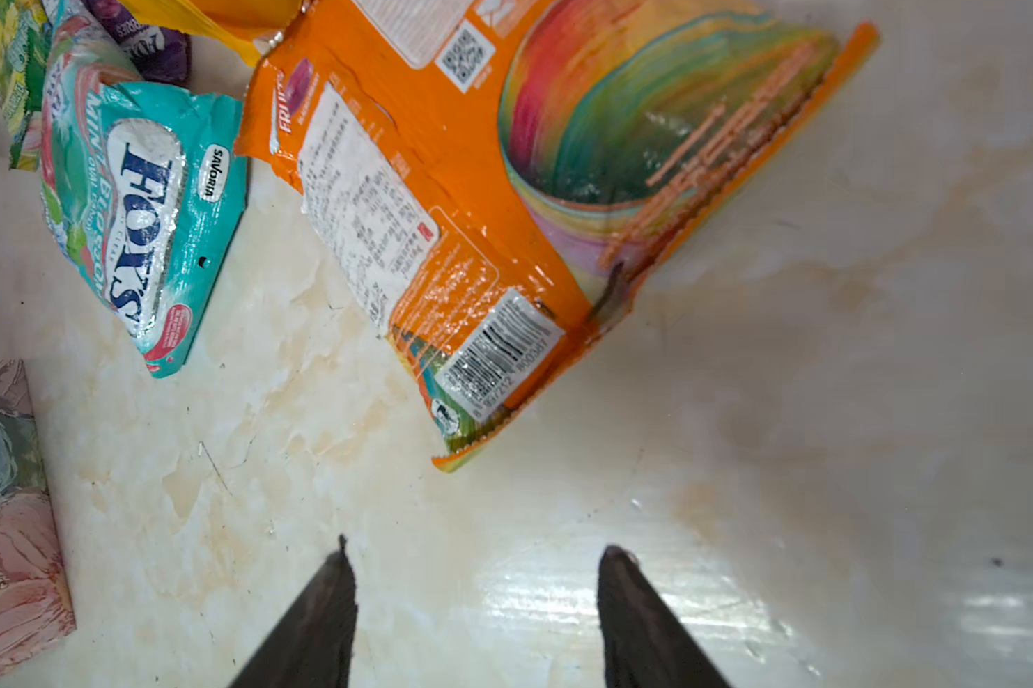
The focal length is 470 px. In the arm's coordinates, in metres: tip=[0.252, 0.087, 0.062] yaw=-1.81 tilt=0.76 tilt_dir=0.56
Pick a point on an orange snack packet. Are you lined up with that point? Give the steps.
Orange snack packet: at (522, 95)
Going straight down, the gripper lands at: (567, 495)
Error right in the image ≈ 0.003 m
Error up in the image ≈ 0.098 m
Image right, in the arm's axes = (cos(yaw), sin(yaw)) = (cos(-1.81), sin(-1.81)) = (-0.237, -0.972)
Image up, in the arm's axes = (-sin(yaw), cos(yaw)) = (0.972, -0.237)
Move = error right × image right + error up × image up = 0.003 × (-0.237, -0.972) + 0.098 × (0.972, -0.237) = (0.095, -0.026) m
Goal = tip + move = (0.252, 0.087) + (0.095, -0.026) = (0.347, 0.061) m
Length of the move = √(0.095² + (-0.026)²) = 0.098 m
Lined up (within 0.02 m)? 0.098 ≥ 0.02, so no
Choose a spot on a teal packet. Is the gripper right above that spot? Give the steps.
Teal packet: at (141, 168)
Going straight down, the gripper lands at: (567, 495)
Error right in the image ≈ -0.171 m
Error up in the image ≈ 0.111 m
Image right, in the arm's axes = (cos(yaw), sin(yaw)) = (cos(-1.81), sin(-1.81)) = (-0.237, -0.972)
Image up, in the arm's axes = (-sin(yaw), cos(yaw)) = (0.972, -0.237)
Move = error right × image right + error up × image up = -0.171 × (-0.237, -0.972) + 0.111 × (0.972, -0.237) = (0.148, 0.140) m
Goal = tip + move = (0.252, 0.087) + (0.148, 0.140) = (0.400, 0.227) m
Length of the move = √(0.148² + 0.140²) = 0.204 m
Lined up (within 0.02 m)? 0.204 ≥ 0.02, so no
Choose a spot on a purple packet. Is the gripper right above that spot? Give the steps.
Purple packet: at (155, 49)
Going straight down, the gripper lands at: (567, 495)
Error right in the image ≈ -0.217 m
Error up in the image ≈ 0.184 m
Image right, in the arm's axes = (cos(yaw), sin(yaw)) = (cos(-1.81), sin(-1.81)) = (-0.237, -0.972)
Image up, in the arm's axes = (-sin(yaw), cos(yaw)) = (0.972, -0.237)
Move = error right × image right + error up × image up = -0.217 × (-0.237, -0.972) + 0.184 × (0.972, -0.237) = (0.230, 0.167) m
Goal = tip + move = (0.252, 0.087) + (0.230, 0.167) = (0.482, 0.254) m
Length of the move = √(0.230² + 0.167²) = 0.284 m
Lined up (within 0.02 m)? 0.284 ≥ 0.02, so no
